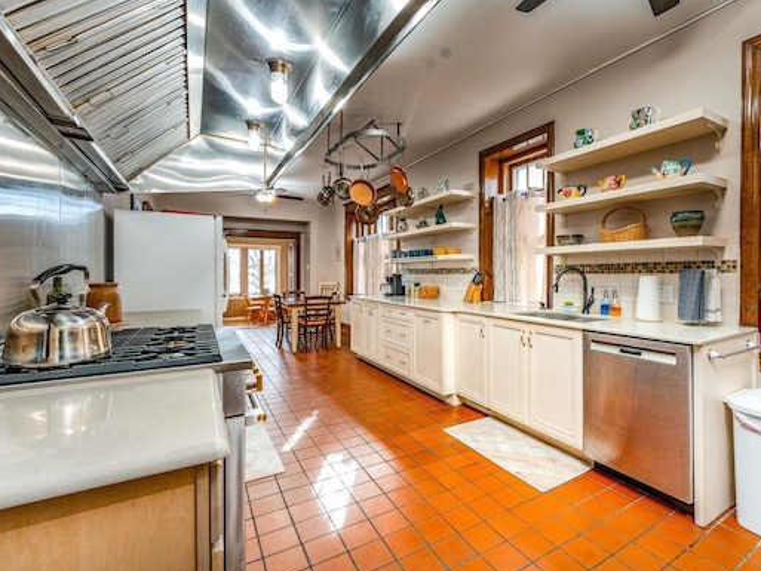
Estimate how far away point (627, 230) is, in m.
2.756
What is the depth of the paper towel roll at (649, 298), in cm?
260.7
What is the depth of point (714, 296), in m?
2.385
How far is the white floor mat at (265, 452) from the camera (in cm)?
257.9
